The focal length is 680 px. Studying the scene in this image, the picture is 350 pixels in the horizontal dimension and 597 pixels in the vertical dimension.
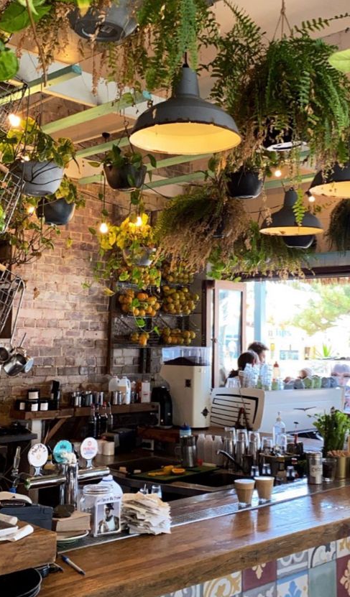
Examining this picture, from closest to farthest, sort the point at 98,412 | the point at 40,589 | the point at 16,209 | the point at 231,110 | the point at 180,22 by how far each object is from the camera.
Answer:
1. the point at 40,589
2. the point at 180,22
3. the point at 231,110
4. the point at 16,209
5. the point at 98,412

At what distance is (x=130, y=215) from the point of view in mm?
5392

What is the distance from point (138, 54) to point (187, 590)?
1.72 m

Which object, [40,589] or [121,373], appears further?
[121,373]

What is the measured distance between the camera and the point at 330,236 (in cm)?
509

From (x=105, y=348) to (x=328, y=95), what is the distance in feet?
15.4

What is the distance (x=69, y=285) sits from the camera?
253 inches

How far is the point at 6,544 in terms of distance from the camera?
137 centimetres

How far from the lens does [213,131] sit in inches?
89.2

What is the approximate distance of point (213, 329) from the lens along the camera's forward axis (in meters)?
7.54

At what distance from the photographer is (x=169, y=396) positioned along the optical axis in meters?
6.44

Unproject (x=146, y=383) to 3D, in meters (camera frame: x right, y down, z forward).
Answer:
(-0.28, 0.83, 6.74)

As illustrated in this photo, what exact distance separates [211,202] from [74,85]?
41.0 inches

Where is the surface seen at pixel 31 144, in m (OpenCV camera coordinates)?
(-0.57, -0.62, 2.70)

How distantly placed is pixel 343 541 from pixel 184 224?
2139 mm

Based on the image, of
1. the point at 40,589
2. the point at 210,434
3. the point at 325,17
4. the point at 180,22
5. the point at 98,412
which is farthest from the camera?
the point at 98,412

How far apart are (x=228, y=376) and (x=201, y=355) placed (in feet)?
1.52

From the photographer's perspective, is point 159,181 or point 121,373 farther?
point 121,373

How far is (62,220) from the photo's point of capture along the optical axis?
3552mm

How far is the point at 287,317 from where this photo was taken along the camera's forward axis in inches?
358

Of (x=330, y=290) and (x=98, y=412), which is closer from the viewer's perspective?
(x=98, y=412)

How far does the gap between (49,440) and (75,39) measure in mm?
4174

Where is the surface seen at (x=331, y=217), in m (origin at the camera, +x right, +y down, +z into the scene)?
(1.18, -0.61, 5.12)
